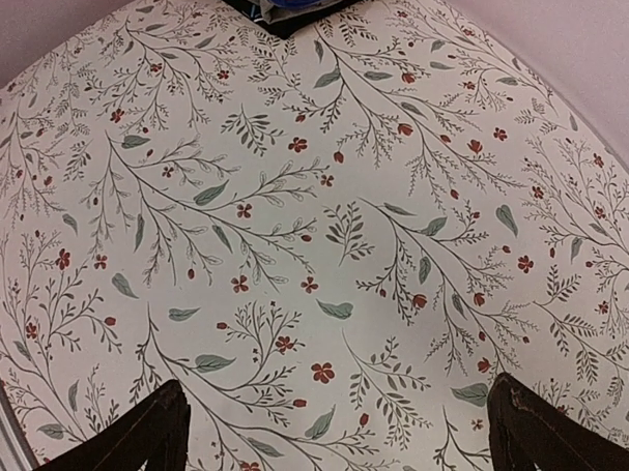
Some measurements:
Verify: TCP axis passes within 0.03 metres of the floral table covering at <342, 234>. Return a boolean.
False
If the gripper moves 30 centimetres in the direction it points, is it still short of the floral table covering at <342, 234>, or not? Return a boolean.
False
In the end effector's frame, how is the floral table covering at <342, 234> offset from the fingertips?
Right: 0.007 metres, down: 0.046 metres and forward: 0.194 metres
